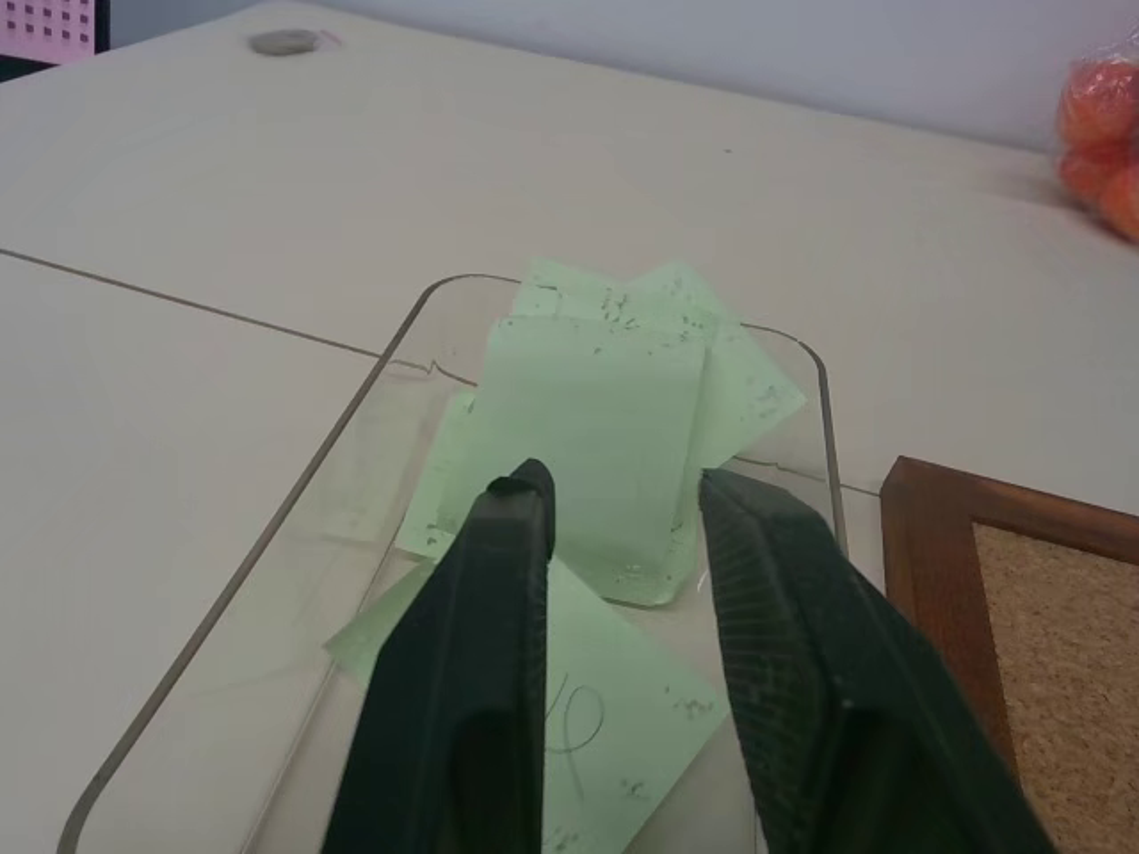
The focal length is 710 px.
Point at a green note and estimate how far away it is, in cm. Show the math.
Position in the image: (591, 399)
Endpoints: (470, 433), (685, 474)
Apparent span = √((685 − 470)² + (474 − 433)²) = 219 px
Real span ≈ 5.6 cm
Distance = focal length × real span ÷ apparent span = 710 × 5.6 ÷ 219 = 18.2 cm
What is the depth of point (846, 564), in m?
0.070
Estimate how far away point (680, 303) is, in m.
0.197
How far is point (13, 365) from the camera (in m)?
0.222
